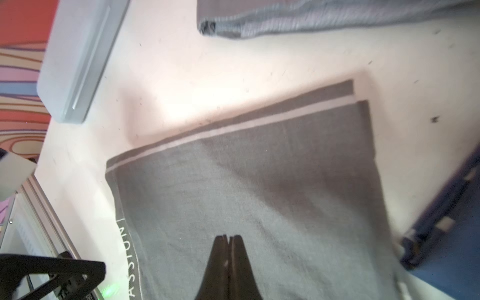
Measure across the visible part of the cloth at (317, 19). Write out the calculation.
Real span ≈ 16.1 cm
Edge pixels: (197, 19), (424, 19)
Apparent span = 424 − 197 = 227 px
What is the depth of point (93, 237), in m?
0.26
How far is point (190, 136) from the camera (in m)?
0.17
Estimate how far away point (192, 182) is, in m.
0.17
